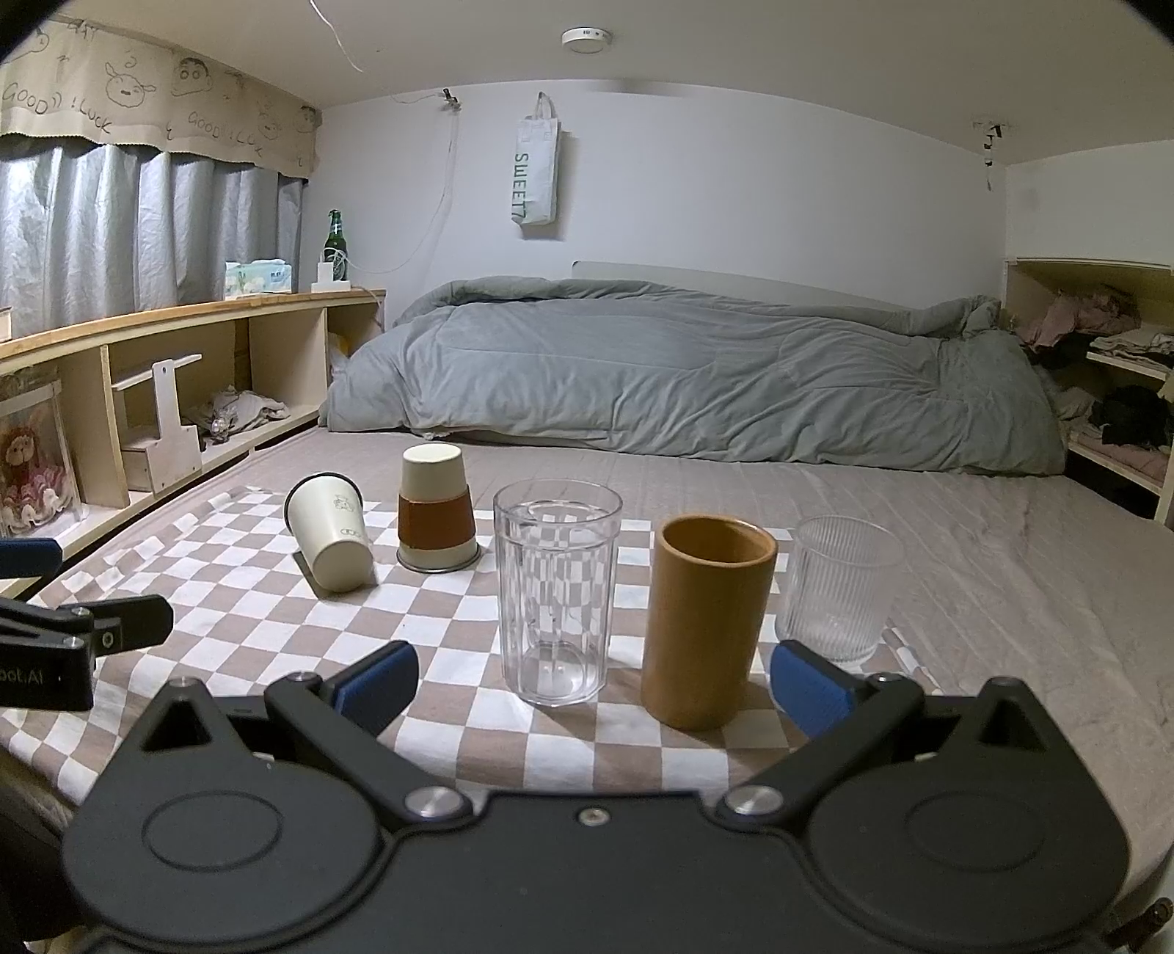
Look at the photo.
> If the white cup seen at 323,505 and the tan cup seen at 727,594 traded places in a tray, with the tan cup seen at 727,594 moving to where the white cup seen at 323,505 is, which way in the image would the tan cup seen at 727,594 move, left or right?
left
> If you numbered the white cup seen at 323,505 and the tan cup seen at 727,594 from left to right, which would get number 1: the tan cup seen at 727,594 or the white cup seen at 323,505?
the white cup
> Which side border of the image, right or left, has less space between it and the checkered cloth seen at 250,617?
left
> If the white cup seen at 323,505 and the tan cup seen at 727,594 were slid sideways until both sat on one line of sight from the camera, which would be hidden behind the other, the white cup seen at 323,505 or the tan cup seen at 727,594?
the white cup
> To get the tan cup seen at 727,594 sharp after focusing on the white cup seen at 323,505, would the focus have to move closer in?
yes
> Suppose the lens faces south horizontally: is the checkered cloth seen at 250,617 more to the west or east of the image centre?
east
